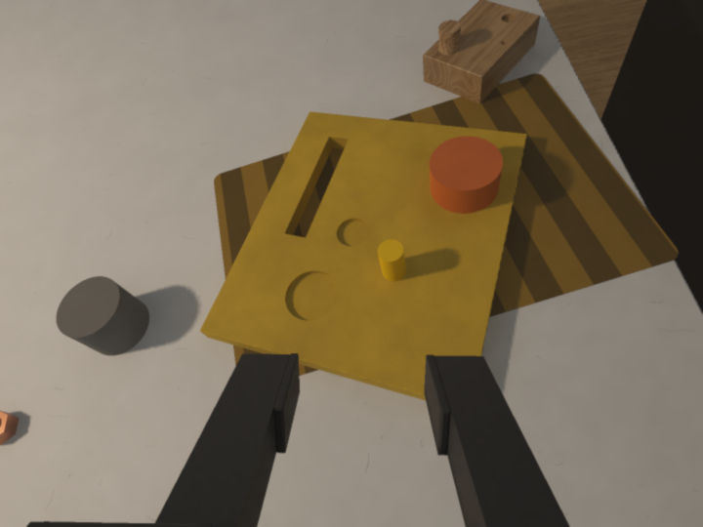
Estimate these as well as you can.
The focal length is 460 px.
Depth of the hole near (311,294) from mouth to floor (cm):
0.4 cm
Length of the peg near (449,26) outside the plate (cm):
2.0 cm
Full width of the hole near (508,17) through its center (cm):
1.2 cm
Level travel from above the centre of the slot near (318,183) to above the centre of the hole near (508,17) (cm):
22.6 cm
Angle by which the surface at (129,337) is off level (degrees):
90 degrees
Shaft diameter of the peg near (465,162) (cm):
4.9 cm
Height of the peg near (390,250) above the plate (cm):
2.7 cm
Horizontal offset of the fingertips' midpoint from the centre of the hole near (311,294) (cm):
12.4 cm
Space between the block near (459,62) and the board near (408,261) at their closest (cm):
4.2 cm
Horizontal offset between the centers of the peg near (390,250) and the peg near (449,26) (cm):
21.4 cm
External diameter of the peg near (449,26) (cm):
1.8 cm
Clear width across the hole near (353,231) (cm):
2.5 cm
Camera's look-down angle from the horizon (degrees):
58 degrees
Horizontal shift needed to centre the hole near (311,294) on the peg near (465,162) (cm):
13.7 cm
